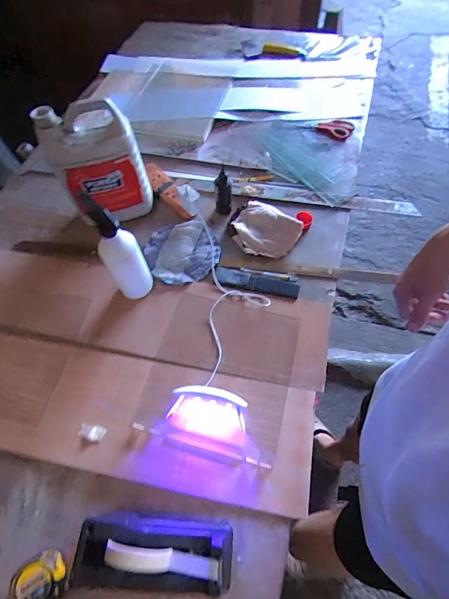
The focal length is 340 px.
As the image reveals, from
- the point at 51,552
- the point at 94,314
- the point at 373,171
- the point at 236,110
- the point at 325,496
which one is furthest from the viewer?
the point at 373,171

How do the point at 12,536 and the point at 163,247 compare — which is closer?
the point at 12,536

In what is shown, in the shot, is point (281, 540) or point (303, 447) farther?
point (303, 447)

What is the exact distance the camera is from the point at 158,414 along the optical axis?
23.58 inches

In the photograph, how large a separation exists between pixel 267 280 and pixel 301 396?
0.249 metres

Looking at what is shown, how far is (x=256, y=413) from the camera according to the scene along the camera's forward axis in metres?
0.596

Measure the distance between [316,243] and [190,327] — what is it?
1.122 ft

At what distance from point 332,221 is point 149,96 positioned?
0.687 metres

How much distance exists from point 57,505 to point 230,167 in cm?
82.3

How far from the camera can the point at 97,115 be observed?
655 mm

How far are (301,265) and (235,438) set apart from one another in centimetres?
38.6

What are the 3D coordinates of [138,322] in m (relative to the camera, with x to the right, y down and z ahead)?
(-0.175, 0.047, 0.687)

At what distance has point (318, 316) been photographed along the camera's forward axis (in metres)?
0.680

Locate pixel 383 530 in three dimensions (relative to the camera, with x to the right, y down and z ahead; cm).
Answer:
(22.4, 32.6, 47.7)

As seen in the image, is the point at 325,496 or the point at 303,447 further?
the point at 325,496

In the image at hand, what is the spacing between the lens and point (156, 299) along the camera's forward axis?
713mm

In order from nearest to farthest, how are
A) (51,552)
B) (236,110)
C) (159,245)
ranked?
(51,552), (159,245), (236,110)

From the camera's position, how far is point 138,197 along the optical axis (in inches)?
30.80

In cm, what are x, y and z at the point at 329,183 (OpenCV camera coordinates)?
(26.3, -29.0, 84.5)

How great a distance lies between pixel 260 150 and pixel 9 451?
881 mm

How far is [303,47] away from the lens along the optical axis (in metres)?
1.228

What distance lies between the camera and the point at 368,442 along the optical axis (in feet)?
1.672

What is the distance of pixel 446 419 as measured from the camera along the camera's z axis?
0.315 metres
